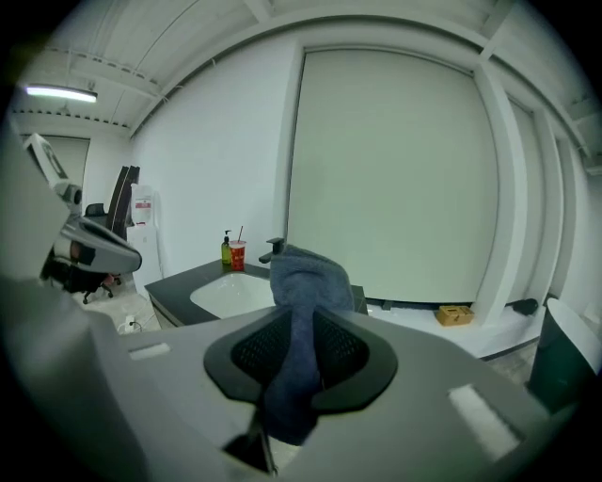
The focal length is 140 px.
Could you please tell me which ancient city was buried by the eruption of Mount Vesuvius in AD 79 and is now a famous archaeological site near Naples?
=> The city was Pompeii, which was buried under volcanic ash and pumice.
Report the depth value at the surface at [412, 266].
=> Roughly 28.9 inches.
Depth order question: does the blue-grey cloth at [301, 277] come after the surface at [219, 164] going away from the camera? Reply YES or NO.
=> NO.
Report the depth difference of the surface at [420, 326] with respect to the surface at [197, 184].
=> Roughly -8.4 inches.
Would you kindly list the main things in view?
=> In view are a gripper, a cloth, a sink with a dark faucet, a pump bottle, a cup with a straw, a small yellowish-brown box, a dark green bin-like container, an office chair and part of what looks like a robot arm.
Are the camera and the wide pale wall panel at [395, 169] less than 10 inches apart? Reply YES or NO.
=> NO.
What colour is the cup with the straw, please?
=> Mostly red
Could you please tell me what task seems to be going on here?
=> The gripper seems to be handling a cloth beside a sink, perhaps to wipe or tidy the area.
